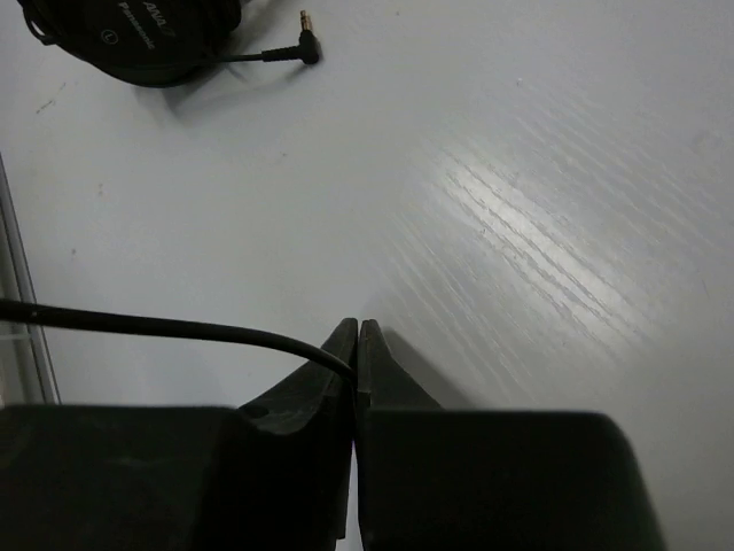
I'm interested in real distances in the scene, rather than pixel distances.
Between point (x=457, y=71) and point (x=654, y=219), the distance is 8 cm.
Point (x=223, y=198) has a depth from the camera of 20 cm.
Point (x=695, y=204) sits 11 cm from the camera.
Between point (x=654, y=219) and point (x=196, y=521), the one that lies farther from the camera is point (x=654, y=219).
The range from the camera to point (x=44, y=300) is 27 cm.
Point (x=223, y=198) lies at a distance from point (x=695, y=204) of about 18 cm.
